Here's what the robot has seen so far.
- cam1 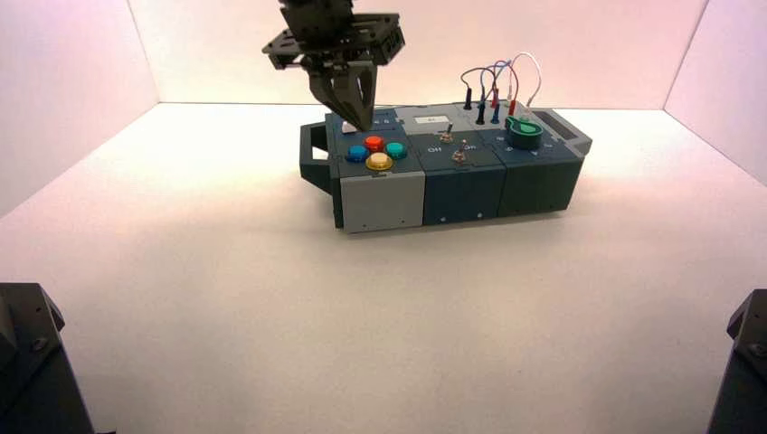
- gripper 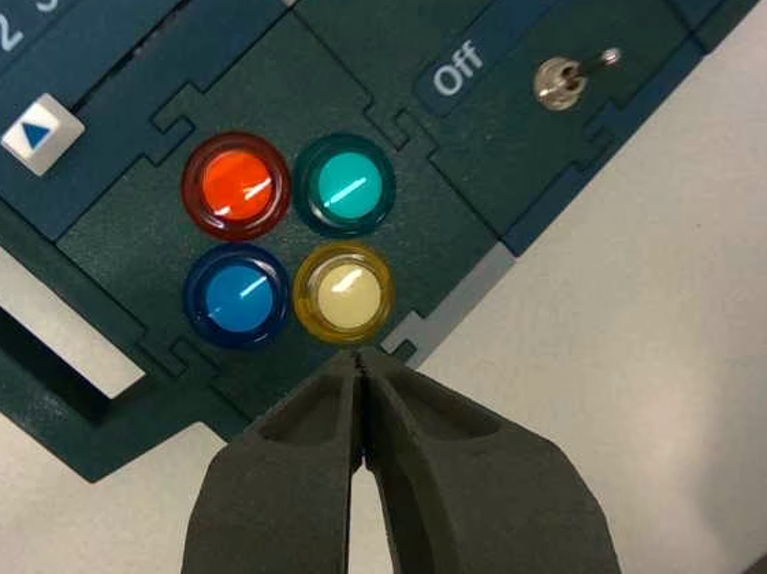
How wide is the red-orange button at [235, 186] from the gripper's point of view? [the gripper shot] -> 3.2 cm
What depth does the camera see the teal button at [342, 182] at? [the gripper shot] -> 17.7 cm
